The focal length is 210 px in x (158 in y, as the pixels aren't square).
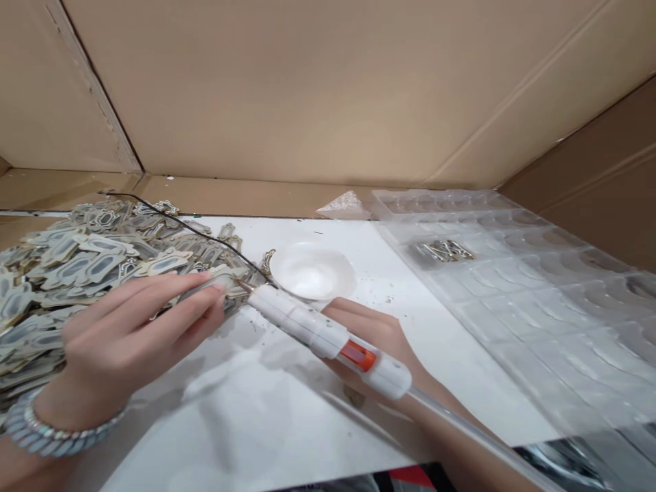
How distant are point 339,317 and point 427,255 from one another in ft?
0.923

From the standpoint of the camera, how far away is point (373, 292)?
349mm

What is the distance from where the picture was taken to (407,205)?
1.735 feet

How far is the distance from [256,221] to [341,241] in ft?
0.552

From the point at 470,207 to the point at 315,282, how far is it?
0.494 meters

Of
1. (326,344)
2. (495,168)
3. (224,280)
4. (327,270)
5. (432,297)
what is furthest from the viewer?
(495,168)

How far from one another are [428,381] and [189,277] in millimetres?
204

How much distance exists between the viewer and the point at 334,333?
5.25 inches

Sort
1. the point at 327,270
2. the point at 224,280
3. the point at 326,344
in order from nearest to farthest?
the point at 326,344 → the point at 224,280 → the point at 327,270

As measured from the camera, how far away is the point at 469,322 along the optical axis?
0.358 m

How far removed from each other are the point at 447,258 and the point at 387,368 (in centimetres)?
32.8

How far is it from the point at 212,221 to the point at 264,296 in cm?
28.5

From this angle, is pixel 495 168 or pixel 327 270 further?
pixel 495 168

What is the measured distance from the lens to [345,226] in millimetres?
446

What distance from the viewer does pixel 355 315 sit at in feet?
0.595

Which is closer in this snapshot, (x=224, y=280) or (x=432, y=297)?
(x=224, y=280)

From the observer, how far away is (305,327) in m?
0.131

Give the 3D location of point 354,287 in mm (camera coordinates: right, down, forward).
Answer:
(37, 84, 344)

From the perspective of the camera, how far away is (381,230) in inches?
18.48

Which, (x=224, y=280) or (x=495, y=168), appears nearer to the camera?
(x=224, y=280)

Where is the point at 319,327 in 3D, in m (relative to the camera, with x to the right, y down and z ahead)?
(-0.006, 0.066, 0.133)

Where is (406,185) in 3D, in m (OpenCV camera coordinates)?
(0.200, -0.214, 0.636)

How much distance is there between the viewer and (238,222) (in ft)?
1.237
